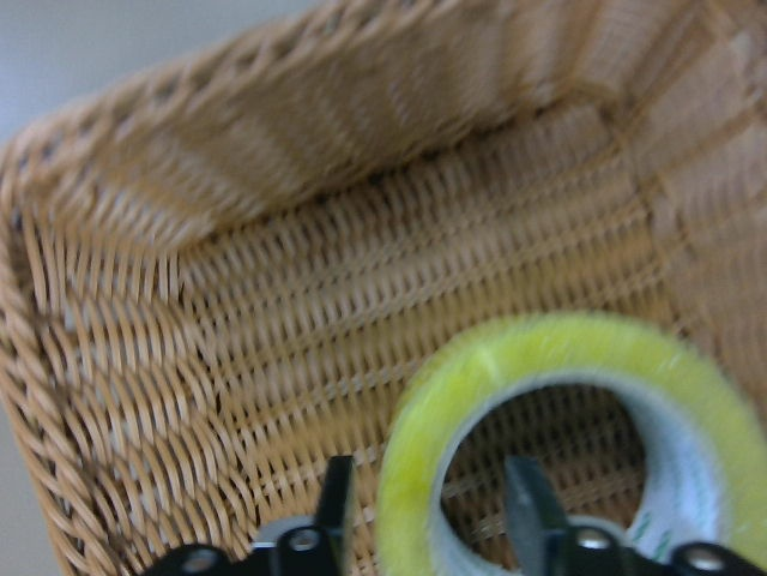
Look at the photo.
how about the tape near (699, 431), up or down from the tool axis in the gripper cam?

Go up to aim at the tape near (699, 431).

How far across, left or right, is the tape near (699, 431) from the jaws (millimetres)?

It comes to 85 mm to the right.

